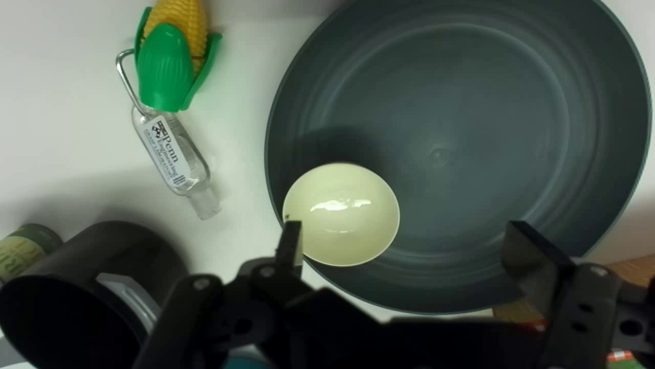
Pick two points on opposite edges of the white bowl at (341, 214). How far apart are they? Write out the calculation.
Physical span ≈ 8.0 cm
Opposite edges: (314, 168), (371, 260)
Span in pixels = sqrt((371 - 314)^2 + (260 - 168)^2) = 108 px
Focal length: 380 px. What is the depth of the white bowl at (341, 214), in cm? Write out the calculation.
Distance = focal length * physical span / span in pixels = 380 * 8.0 / 108 = 28.1 cm
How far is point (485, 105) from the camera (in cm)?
27.0
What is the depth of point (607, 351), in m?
0.077
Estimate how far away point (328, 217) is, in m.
0.271
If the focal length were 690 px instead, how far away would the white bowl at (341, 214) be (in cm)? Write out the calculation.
Distance = focal length * physical span / span in pixels = 690 * 8.0 / 108 = 51.1 cm
